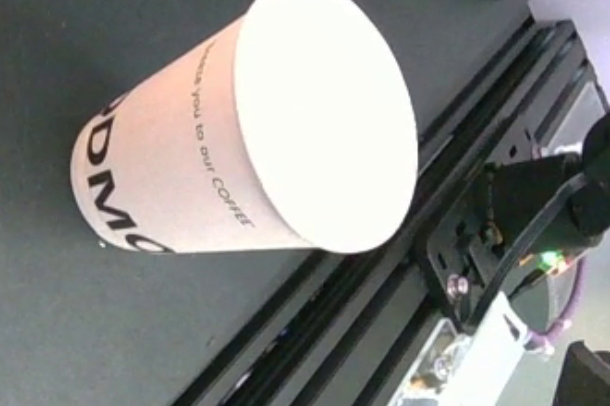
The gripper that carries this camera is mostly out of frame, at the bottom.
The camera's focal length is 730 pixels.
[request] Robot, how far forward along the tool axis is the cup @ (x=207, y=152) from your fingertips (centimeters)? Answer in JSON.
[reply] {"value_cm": 11.8}
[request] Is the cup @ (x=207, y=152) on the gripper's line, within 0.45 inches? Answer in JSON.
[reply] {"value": false}
